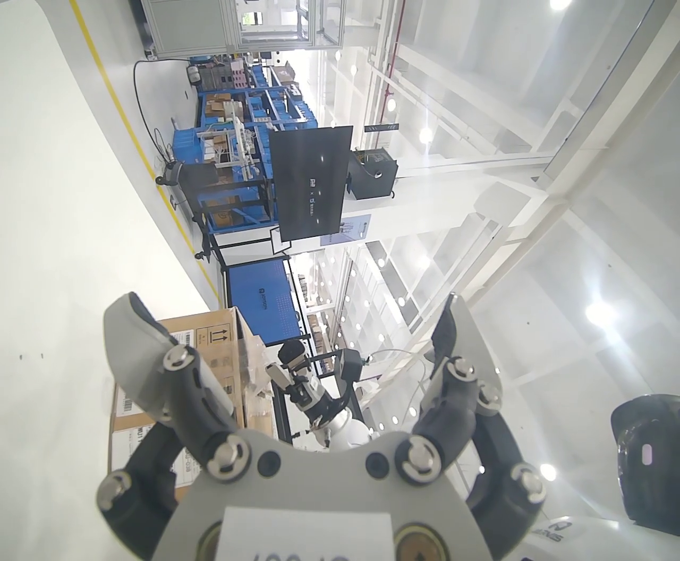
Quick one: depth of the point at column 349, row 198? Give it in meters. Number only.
4.01
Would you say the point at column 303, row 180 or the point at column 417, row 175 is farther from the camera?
point at column 417, row 175
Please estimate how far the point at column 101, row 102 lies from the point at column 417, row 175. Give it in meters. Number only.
4.05
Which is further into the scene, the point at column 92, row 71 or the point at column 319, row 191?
point at column 319, row 191
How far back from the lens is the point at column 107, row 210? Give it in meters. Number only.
0.36
